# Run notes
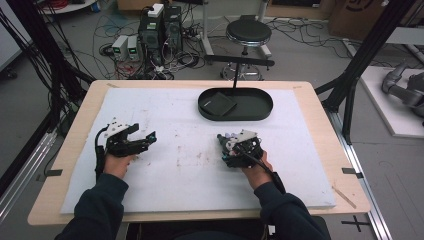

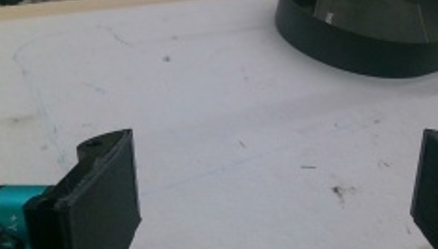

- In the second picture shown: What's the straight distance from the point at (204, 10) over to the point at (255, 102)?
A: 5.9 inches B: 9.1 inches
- A
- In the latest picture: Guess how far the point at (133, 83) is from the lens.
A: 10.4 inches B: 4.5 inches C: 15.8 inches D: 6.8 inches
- A
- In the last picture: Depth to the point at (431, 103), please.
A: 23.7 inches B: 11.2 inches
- B
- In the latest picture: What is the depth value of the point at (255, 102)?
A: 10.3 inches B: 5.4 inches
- A
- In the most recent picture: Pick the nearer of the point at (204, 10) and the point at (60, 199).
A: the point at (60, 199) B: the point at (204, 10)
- A
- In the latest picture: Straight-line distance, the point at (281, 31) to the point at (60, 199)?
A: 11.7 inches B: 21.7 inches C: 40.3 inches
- A
